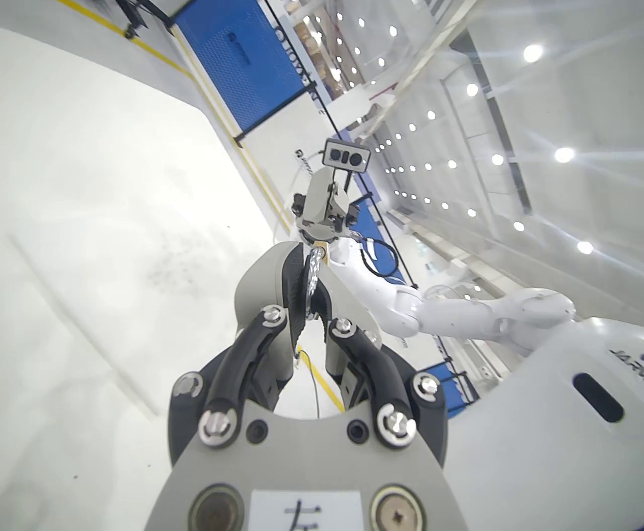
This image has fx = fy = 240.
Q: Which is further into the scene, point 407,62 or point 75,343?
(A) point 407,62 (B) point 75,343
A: (A) point 407,62
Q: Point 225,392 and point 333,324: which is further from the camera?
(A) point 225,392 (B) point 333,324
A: (B) point 333,324
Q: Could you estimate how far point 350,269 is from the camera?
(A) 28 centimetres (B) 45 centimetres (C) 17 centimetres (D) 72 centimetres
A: (B) 45 centimetres
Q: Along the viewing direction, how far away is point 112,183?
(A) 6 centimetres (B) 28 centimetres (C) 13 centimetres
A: (B) 28 centimetres
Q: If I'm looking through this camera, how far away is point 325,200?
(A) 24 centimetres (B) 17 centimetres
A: (A) 24 centimetres
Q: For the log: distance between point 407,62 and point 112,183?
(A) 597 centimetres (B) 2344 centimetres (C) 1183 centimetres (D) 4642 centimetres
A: (A) 597 centimetres
